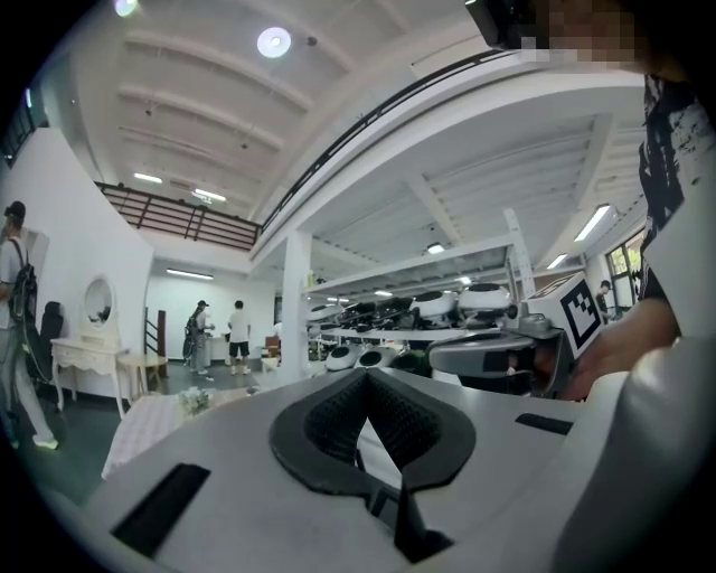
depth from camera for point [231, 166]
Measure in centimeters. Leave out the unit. 400.3
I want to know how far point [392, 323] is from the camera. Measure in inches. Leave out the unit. 41.7
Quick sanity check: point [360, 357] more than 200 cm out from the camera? nope
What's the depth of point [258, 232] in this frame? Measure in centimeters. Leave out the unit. 390.8
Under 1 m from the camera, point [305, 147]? nope
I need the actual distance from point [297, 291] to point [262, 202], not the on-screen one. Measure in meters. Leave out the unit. 4.563
